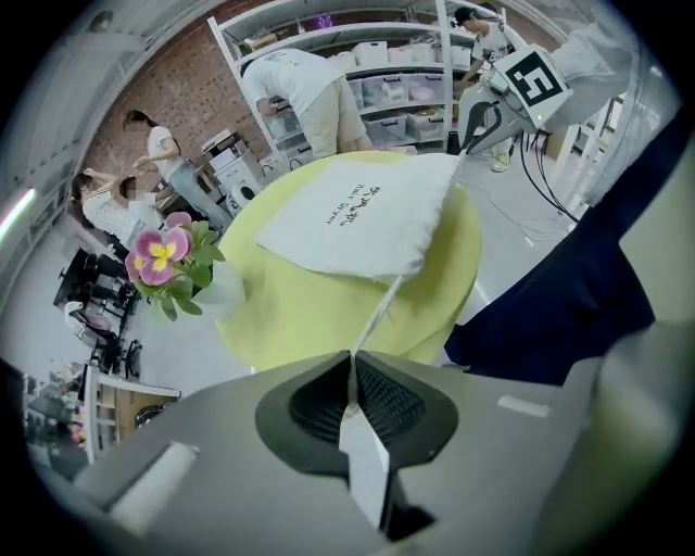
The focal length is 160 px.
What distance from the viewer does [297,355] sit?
15.8 cm

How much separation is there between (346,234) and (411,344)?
148mm

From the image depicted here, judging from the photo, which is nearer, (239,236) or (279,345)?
(279,345)

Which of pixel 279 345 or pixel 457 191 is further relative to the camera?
pixel 457 191

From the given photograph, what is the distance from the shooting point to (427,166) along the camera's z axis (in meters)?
0.172

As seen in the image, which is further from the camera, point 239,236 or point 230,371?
point 230,371

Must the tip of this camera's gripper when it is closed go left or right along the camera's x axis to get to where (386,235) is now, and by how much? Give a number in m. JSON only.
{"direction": "right", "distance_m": 0.031}

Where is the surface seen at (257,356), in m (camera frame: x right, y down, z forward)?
(-0.107, 0.097, 0.165)

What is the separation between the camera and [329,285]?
7.58 inches

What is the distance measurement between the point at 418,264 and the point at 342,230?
11.4cm

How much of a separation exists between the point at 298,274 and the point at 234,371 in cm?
106.0

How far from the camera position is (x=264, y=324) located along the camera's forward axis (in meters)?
0.185

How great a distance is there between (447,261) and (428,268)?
26 millimetres

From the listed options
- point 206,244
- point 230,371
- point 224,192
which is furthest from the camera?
point 224,192

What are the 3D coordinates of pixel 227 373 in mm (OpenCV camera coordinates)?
(-770, 629, 800)

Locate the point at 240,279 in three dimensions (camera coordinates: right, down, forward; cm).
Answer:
(-16.1, 0.9, 21.7)

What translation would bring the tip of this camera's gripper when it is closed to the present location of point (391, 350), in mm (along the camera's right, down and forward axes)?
(30, 17, 30)

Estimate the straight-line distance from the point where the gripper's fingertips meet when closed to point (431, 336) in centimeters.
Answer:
7.6

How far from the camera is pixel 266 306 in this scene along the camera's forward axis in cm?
19.7

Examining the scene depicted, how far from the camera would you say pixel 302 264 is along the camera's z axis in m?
0.216

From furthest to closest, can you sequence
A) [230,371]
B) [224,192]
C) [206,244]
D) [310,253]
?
[224,192] > [230,371] > [310,253] > [206,244]

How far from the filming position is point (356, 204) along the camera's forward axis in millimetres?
226

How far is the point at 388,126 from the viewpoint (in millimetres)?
1283

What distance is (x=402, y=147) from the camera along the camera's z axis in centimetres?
142.9

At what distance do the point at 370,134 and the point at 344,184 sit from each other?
5.498 ft

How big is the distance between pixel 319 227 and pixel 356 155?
10.75 inches

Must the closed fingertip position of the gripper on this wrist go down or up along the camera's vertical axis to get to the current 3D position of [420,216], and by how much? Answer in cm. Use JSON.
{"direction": "up", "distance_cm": 11.0}
